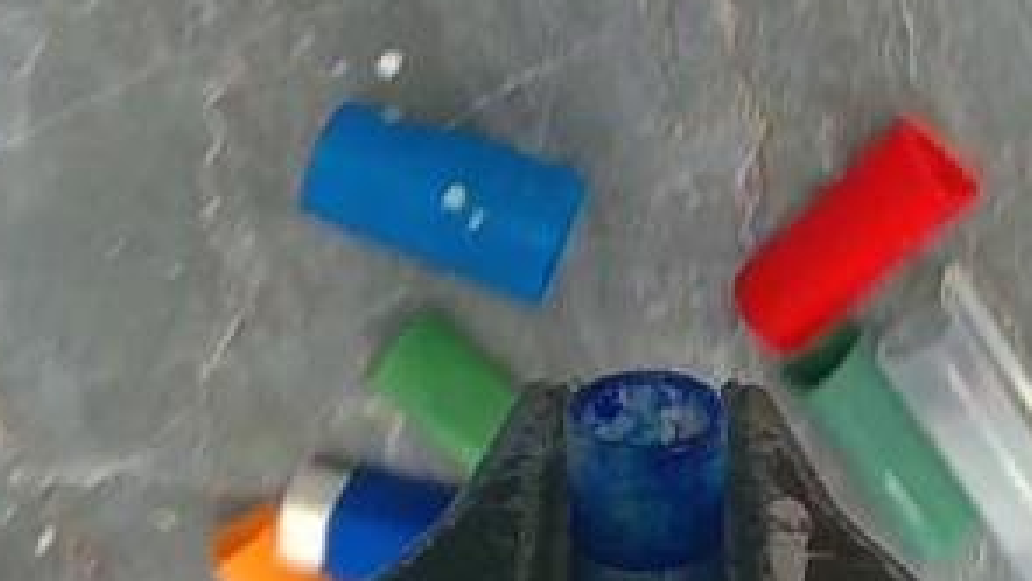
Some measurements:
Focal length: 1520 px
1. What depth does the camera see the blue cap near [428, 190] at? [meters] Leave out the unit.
0.177
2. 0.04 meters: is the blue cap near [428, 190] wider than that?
no
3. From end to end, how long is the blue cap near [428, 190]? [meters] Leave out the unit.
0.031
